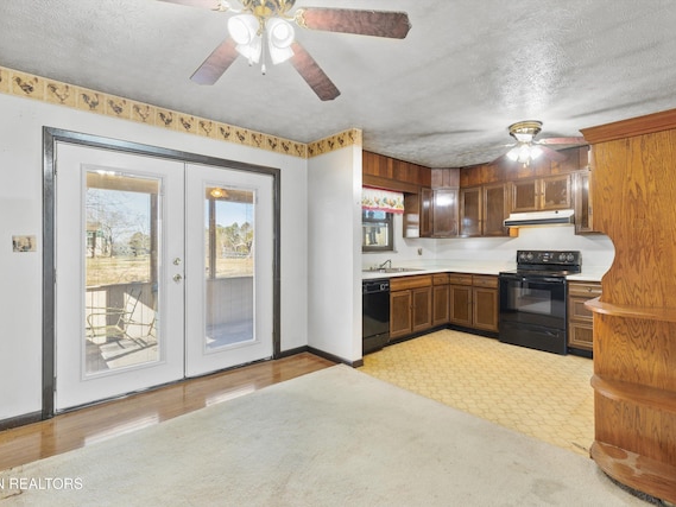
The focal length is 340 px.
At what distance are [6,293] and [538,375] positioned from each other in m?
4.48

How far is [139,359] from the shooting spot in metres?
3.14

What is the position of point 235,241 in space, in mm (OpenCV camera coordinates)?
(-1068, -126, 3698)

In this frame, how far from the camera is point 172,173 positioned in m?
3.26

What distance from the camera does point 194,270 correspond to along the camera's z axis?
11.2 ft

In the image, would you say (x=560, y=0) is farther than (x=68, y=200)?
No

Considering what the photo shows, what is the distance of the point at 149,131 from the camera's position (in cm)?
311

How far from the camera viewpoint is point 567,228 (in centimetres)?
449

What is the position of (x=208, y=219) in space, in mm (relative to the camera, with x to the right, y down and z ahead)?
(-1281, -344, 3507)

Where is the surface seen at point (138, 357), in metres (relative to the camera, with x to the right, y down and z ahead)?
(-1.75, 0.92, 3.14)

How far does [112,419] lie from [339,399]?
1.69 m

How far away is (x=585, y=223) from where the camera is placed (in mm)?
3949

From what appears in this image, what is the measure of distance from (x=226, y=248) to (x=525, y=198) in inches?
151

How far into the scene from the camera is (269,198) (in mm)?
3912

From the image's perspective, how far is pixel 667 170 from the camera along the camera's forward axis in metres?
1.74

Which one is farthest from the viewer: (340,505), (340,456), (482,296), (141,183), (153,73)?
(482,296)

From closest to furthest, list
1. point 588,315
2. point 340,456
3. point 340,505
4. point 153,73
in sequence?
point 340,505
point 340,456
point 153,73
point 588,315

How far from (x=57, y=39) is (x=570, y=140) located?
3.92 metres

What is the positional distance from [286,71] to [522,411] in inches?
121

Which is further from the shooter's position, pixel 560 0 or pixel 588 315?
pixel 588 315

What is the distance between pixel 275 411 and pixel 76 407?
5.09 feet

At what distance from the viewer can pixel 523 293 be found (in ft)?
14.0

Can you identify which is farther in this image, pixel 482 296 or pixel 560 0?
pixel 482 296
